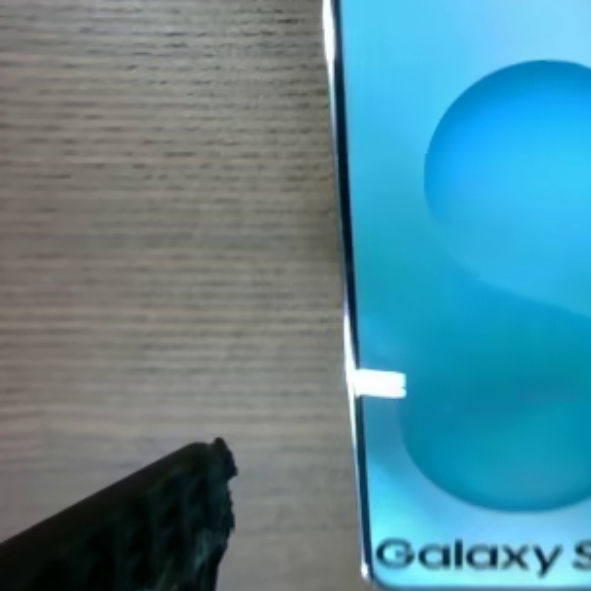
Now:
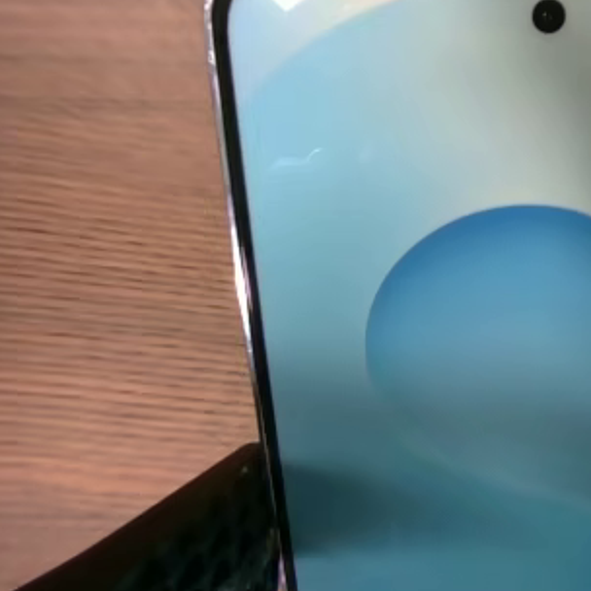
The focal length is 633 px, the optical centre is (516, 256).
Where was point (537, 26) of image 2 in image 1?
moved
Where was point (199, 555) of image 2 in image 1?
on the gripper
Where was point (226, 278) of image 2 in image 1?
[233, 164]
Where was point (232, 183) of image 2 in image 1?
moved
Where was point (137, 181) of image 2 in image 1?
[104, 47]
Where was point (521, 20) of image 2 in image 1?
moved
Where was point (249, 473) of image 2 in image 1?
on the gripper
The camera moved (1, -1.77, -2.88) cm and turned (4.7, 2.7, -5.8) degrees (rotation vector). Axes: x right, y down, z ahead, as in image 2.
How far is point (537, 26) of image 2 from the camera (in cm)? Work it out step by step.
Match in image 1: it moved, so can't triangulate
Depth by eye ~ 6.5 cm
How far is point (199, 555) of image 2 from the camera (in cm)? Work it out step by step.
Match in image 1: it moves with the camera, so can't triangulate
Depth by eye ~ 7.5 cm
